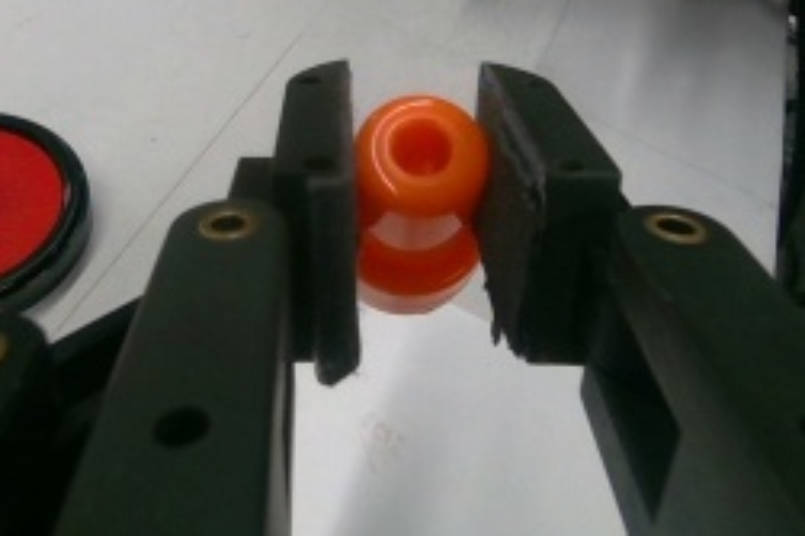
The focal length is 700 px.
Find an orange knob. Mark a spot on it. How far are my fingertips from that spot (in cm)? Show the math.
Where the fingertips would meet: at (396, 159), depth ≈ 10.8 cm
Orange knob: at (418, 139), depth ≈ 10.5 cm
Ahead = object depth − fingertip depth = 10.5 − 10.8 = -0.3 cm
Right of the fingertips ≈ 0.3 cm
Down from the fingertips ≈ -0.3 cm
Distance = √(ahead² + right² + down²) = √((-0.3)² + 0.3² + (-0.3)²) = 0.5 cm
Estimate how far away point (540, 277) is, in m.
0.086
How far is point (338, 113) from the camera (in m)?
0.097
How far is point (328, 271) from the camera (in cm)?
8.5
